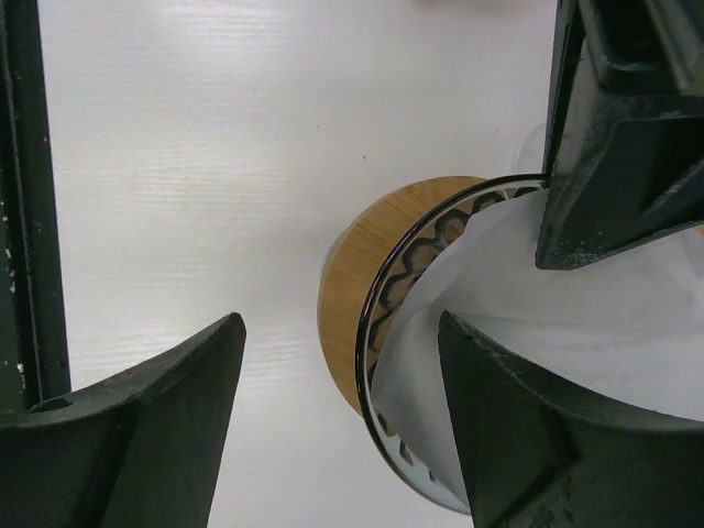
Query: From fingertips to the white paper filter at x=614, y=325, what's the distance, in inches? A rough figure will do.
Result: 4 inches
